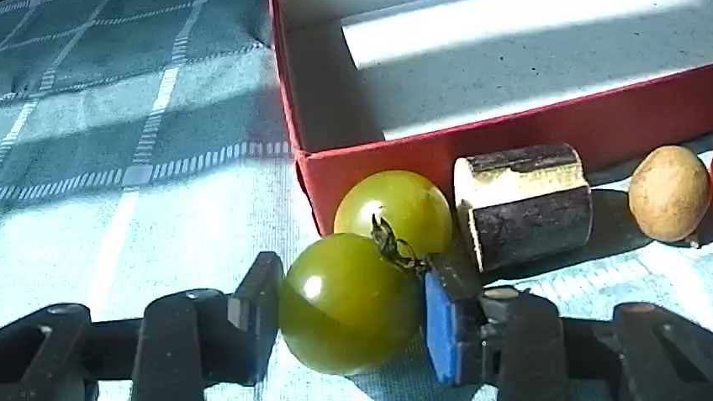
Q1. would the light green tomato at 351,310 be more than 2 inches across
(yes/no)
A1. no

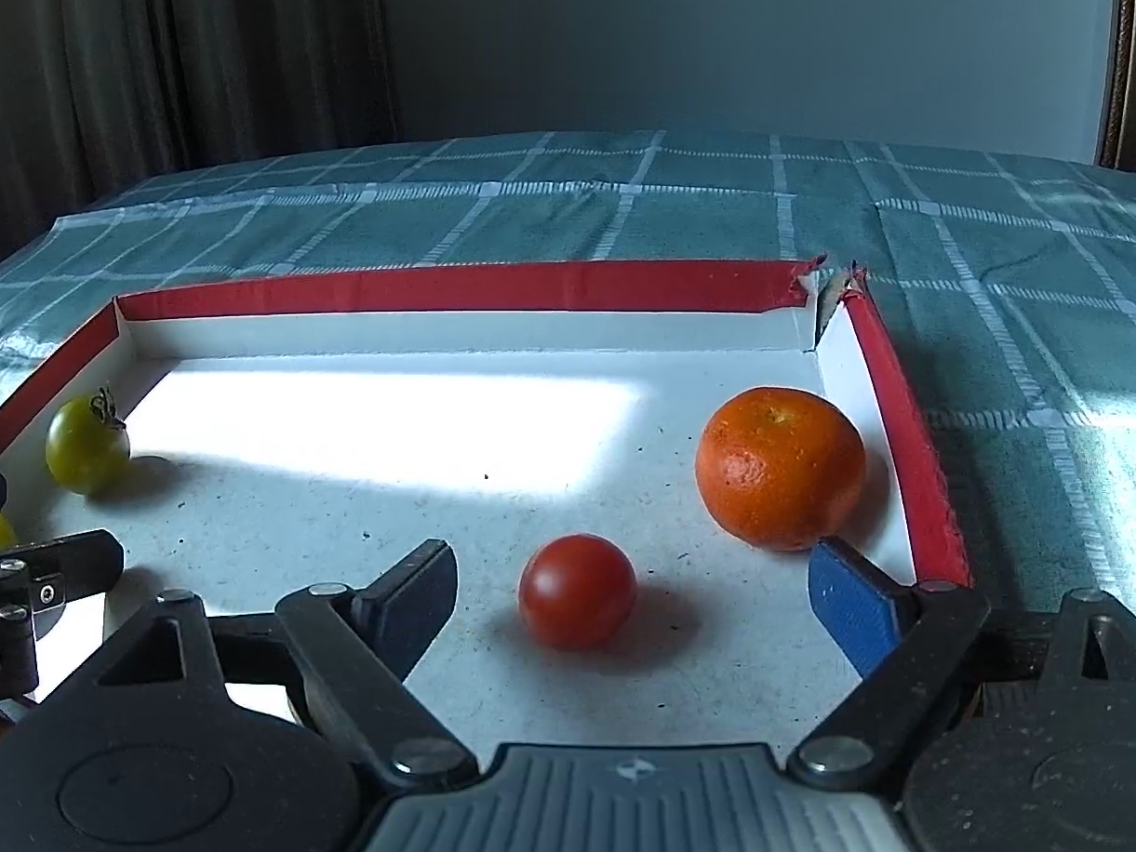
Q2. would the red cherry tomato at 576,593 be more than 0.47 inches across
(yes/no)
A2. yes

